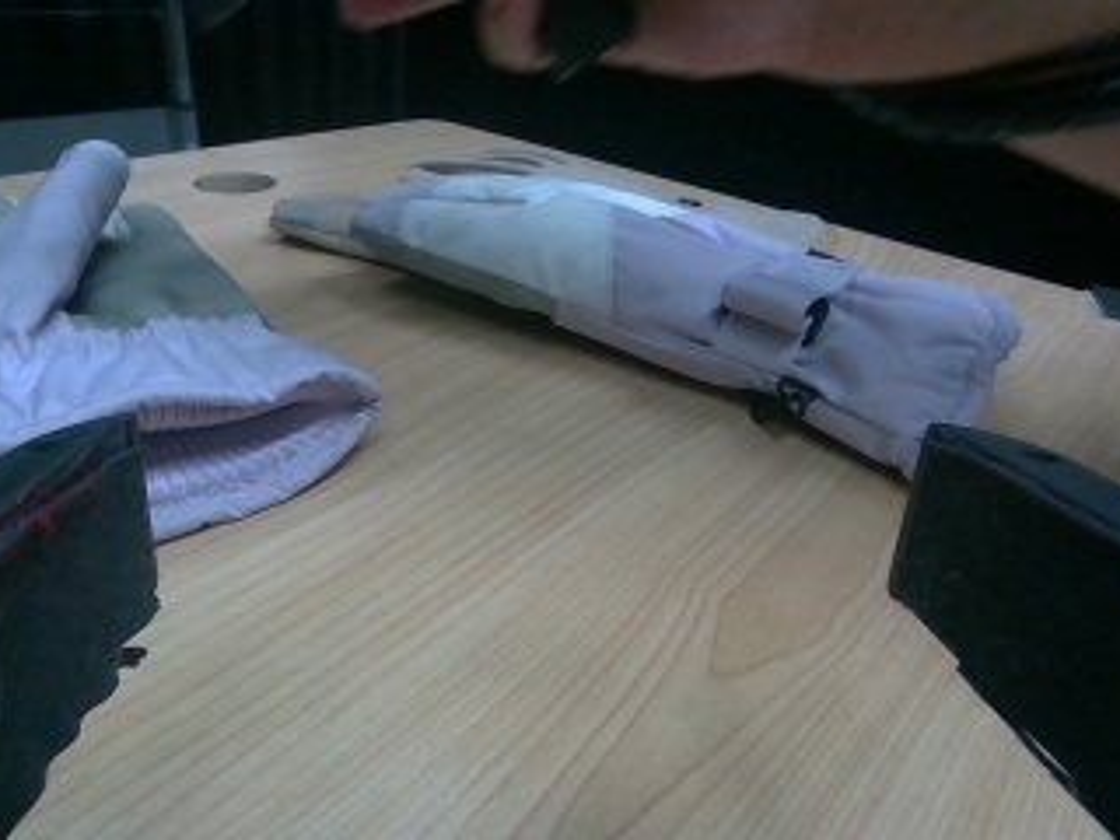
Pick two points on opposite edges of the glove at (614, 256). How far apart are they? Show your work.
Physical span ~ 23.0 cm
Endpoints: (412, 180), (985, 398)
Apparent span = sqrt((985 - 412)**2 + (398 - 180)**2) = 613 px
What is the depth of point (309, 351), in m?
0.219
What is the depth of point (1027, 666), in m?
0.071
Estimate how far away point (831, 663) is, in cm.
17.0
